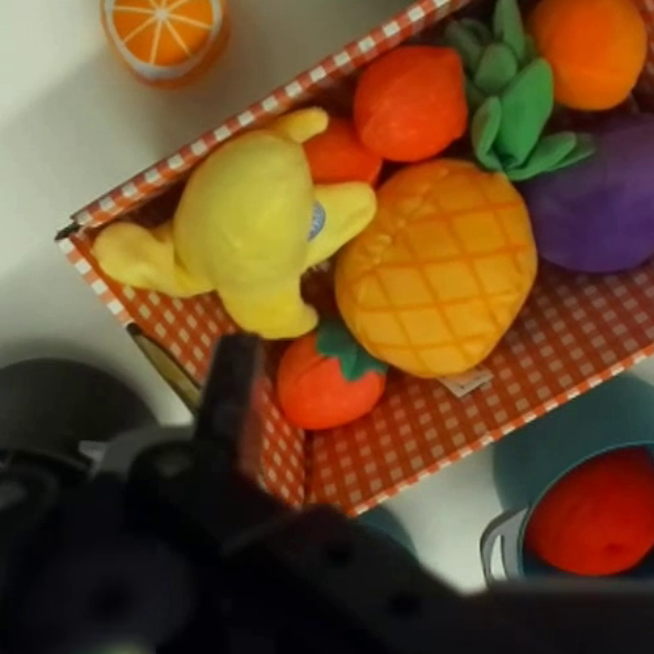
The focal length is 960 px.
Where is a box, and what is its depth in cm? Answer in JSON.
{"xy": [596, 321], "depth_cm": 42.8}
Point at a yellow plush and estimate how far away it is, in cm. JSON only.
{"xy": [265, 223], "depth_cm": 36.2}
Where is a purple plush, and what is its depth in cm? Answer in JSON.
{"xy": [615, 203], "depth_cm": 41.0}
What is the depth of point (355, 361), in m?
0.44
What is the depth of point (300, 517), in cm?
9.7
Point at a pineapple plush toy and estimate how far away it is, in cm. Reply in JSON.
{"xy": [434, 278], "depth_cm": 40.0}
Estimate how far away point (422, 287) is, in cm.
40.2
